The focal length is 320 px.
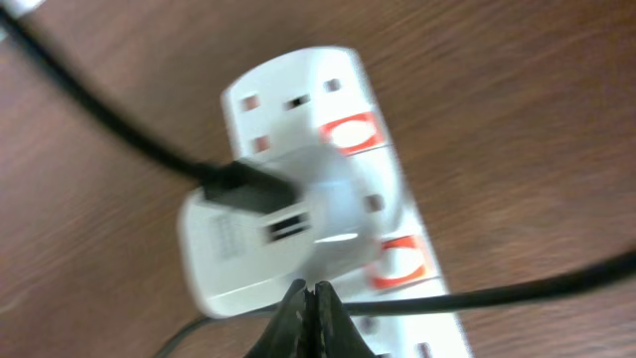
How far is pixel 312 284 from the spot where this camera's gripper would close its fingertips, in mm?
7

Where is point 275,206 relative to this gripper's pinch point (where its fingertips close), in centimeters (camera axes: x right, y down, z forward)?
(-1.2, -2.6, 0.3)

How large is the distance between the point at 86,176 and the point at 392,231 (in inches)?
8.80

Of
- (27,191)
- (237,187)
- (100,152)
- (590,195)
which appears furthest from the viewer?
(27,191)

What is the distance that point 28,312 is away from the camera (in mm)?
227

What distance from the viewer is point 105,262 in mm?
209

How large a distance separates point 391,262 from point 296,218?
0.045m

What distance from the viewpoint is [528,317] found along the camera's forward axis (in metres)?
0.123

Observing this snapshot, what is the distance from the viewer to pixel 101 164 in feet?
0.748

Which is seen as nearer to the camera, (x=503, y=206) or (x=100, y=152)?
(x=503, y=206)

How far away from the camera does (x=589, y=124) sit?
128mm

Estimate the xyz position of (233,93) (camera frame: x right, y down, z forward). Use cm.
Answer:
(-4.1, -4.2, 16.2)

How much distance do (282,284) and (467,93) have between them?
4.65 inches

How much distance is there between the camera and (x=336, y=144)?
13.8 cm

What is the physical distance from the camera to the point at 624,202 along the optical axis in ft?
0.393

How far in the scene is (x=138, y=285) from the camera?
0.640ft

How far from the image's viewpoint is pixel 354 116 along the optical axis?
0.140 meters

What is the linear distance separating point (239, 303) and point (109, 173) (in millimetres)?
175

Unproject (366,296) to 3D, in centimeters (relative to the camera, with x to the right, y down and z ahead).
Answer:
(1.9, 4.4, 12.0)

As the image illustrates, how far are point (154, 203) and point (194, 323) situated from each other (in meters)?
0.078

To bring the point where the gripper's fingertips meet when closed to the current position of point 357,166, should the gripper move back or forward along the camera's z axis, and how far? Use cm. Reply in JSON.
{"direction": "forward", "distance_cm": 3.7}

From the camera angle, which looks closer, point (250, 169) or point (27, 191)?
point (250, 169)

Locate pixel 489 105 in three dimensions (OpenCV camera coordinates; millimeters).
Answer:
(78, -32, 143)

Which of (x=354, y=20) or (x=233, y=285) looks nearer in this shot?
(x=233, y=285)

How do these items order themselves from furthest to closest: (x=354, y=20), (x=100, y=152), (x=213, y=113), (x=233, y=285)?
(x=100, y=152) → (x=213, y=113) → (x=354, y=20) → (x=233, y=285)

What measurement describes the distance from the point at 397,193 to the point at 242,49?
136mm

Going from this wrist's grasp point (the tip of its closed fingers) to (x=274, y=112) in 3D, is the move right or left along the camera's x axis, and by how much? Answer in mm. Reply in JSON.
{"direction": "left", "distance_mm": 19}
